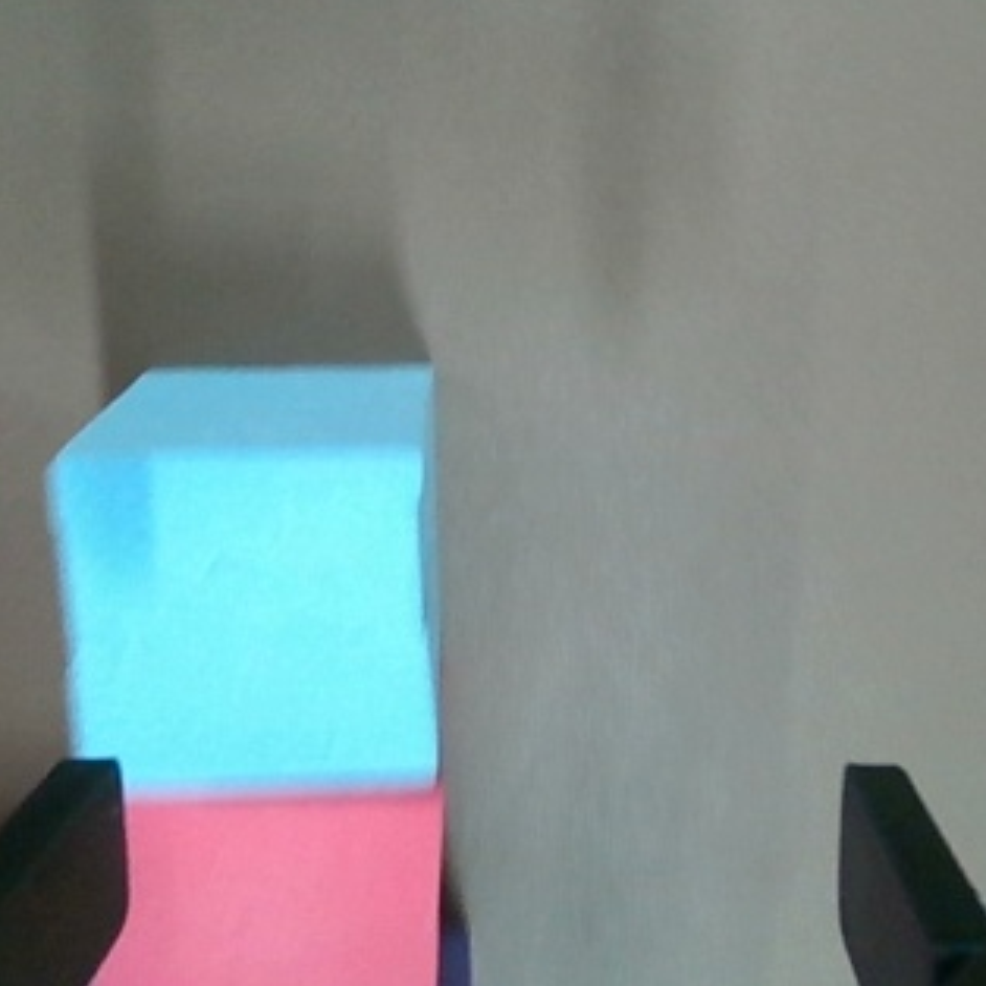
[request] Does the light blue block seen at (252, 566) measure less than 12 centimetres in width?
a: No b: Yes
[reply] b
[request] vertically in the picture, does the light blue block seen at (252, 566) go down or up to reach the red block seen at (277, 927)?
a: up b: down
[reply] b
